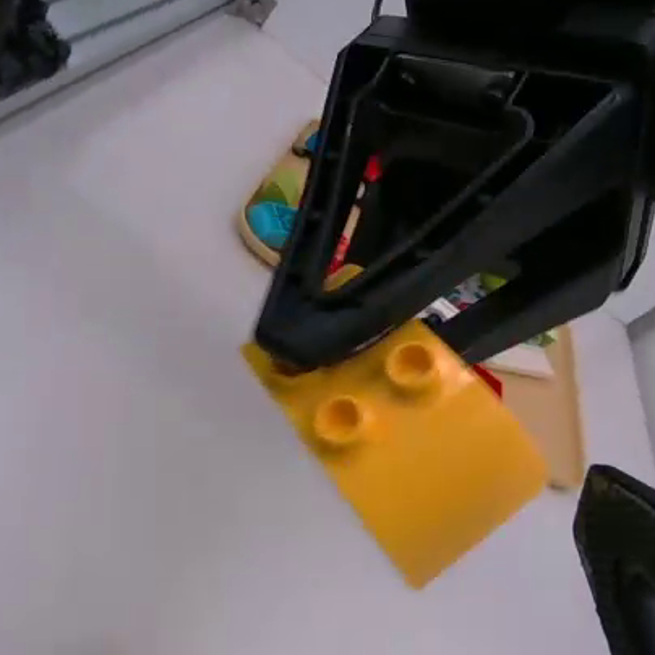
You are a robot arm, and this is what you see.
Measured against the claw, the held block seen at x=430, y=453 lies right.
In the pointing direction, the distance still to close between the jaws and the held block seen at x=430, y=453 is 0.014 m.
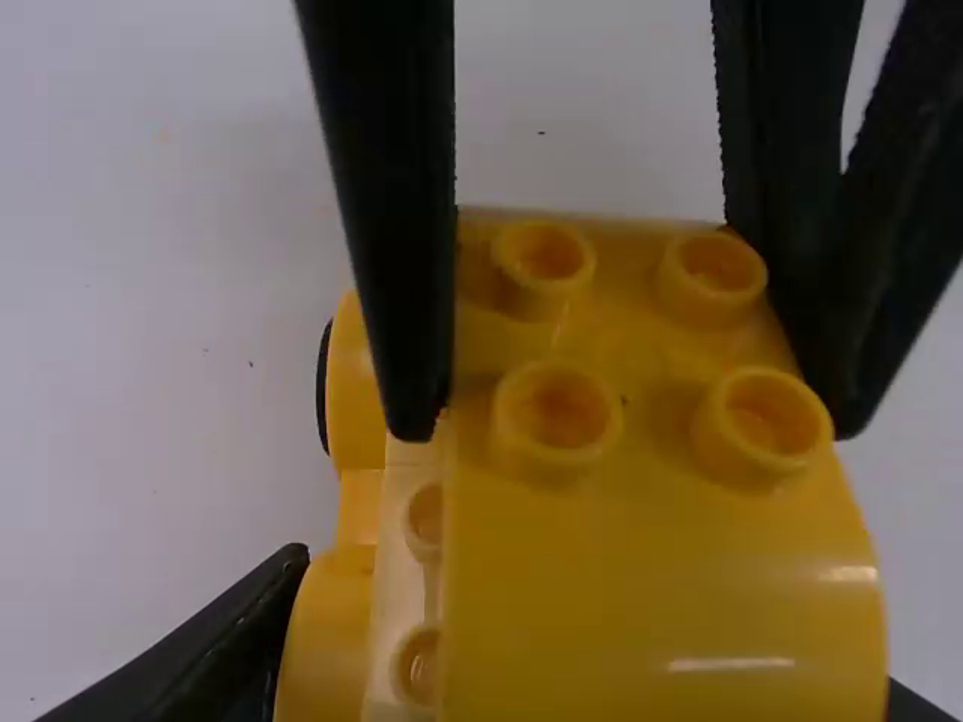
Measured against the claw, the curved yellow block seen at x=646, y=555 lies right.
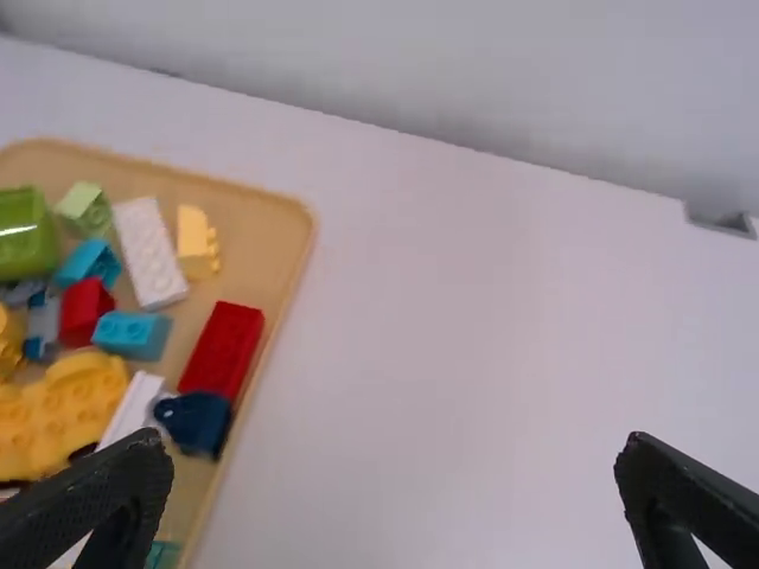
Measured against the claw, the tan tray seen at x=259, y=219 lies left.
